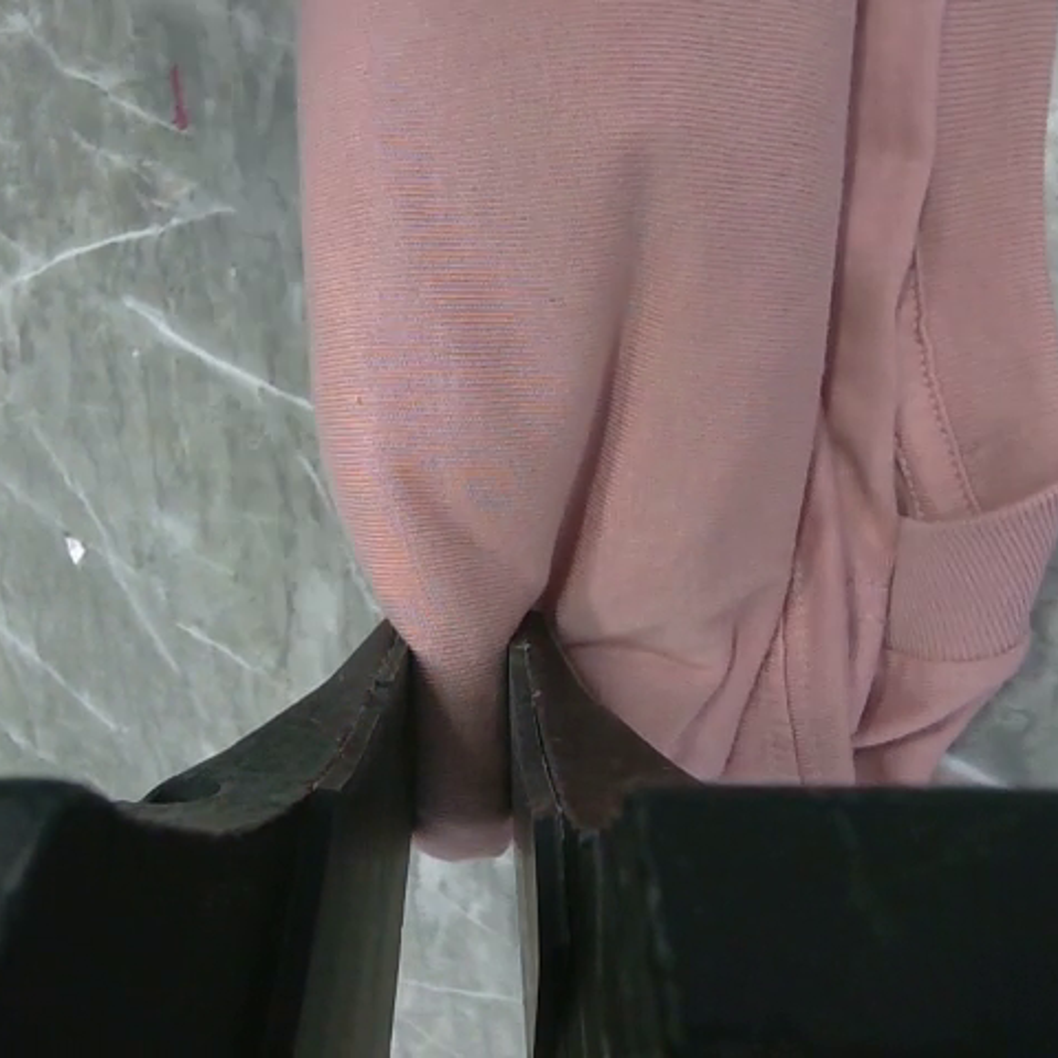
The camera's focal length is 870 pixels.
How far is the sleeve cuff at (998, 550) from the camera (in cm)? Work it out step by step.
Physical size ≈ 1.9 cm
Edge pixels: (919, 520), (1042, 567)
Size in pixels = √((1042 − 919)² + (567 − 520)²) = 132 px
Depth = focal length × physical size ÷ size in pixels = 870 × 1.9 ÷ 132 = 12.5 cm
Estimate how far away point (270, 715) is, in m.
0.237
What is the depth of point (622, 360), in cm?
12.3
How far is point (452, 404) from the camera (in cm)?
11.6
